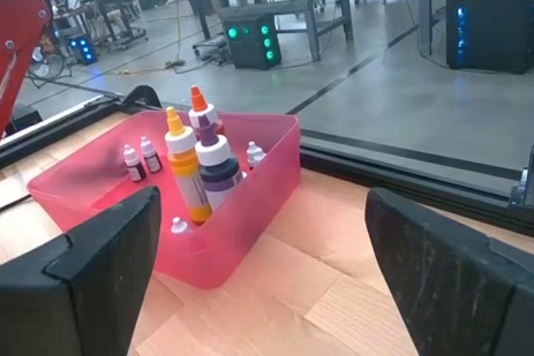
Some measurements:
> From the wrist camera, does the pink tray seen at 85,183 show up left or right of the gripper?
left
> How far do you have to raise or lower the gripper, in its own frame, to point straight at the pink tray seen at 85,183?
down by 14.5 cm
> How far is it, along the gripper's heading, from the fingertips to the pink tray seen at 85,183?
roughly 32.0 cm
